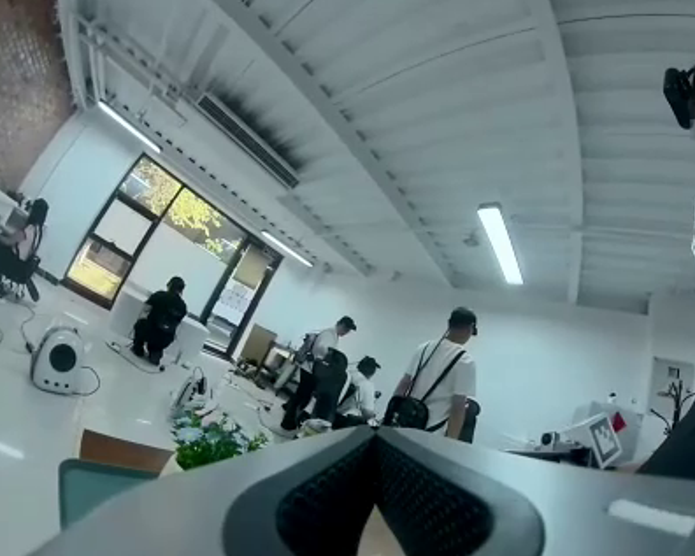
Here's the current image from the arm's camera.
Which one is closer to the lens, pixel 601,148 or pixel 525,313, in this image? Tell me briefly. Depth-wise, of pixel 601,148 and pixel 525,313, the nearer is pixel 601,148.
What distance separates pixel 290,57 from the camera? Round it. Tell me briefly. The distance from the camera to pixel 290,57 is 6 feet.
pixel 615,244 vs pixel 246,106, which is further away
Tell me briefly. Given pixel 615,244 and pixel 246,106, the farther one from the lens is pixel 246,106.
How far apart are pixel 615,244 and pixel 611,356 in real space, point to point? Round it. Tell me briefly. Pixel 615,244 and pixel 611,356 are 4 feet apart.
